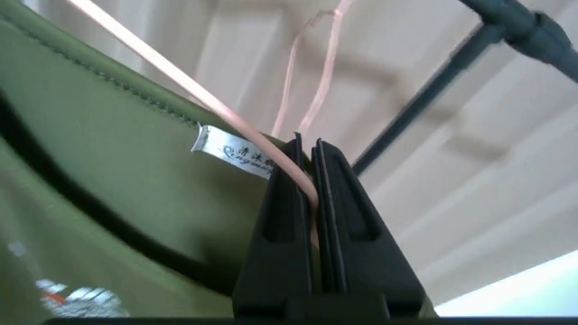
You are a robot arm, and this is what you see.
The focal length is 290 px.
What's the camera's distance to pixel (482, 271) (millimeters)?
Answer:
892 millimeters
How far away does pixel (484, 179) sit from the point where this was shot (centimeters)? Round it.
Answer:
69 centimeters
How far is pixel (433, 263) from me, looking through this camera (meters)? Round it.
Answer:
0.91 meters
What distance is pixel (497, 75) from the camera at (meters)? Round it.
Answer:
0.51 meters
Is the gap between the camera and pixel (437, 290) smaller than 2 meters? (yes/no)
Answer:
Yes
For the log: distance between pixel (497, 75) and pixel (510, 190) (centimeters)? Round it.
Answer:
32 centimeters
